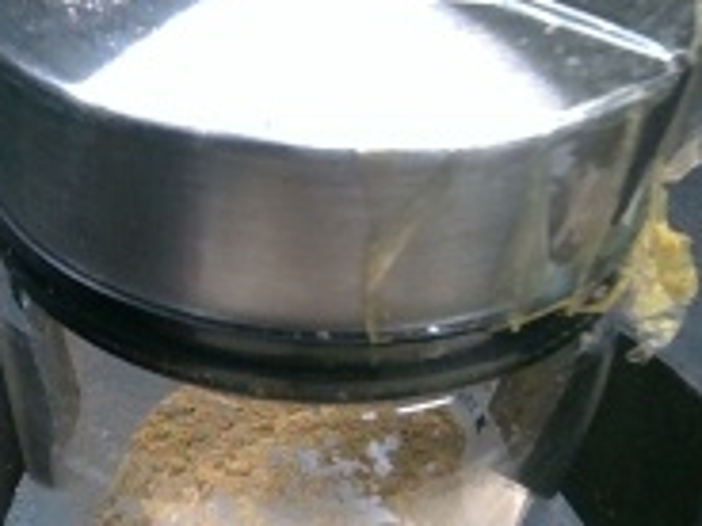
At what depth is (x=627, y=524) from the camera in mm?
88

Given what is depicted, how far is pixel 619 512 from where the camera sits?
8.9cm

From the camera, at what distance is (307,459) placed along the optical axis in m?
0.06

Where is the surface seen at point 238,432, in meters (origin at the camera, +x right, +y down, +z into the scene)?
(-0.008, 0.012, 0.060)

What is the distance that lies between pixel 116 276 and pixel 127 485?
0.02 metres

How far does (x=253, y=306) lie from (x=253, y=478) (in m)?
0.02

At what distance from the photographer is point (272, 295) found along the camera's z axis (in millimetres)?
52

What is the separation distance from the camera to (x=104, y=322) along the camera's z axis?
0.184ft

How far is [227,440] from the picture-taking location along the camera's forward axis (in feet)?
0.20

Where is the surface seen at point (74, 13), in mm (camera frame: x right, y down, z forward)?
(-20, -18, 56)

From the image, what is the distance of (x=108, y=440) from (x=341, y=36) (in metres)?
0.04

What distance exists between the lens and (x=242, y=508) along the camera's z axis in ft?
0.21

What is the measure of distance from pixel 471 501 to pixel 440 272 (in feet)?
0.08

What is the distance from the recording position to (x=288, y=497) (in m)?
0.06

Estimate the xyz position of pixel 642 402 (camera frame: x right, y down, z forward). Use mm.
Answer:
(27, 13, 84)

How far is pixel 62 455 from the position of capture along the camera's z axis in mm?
69
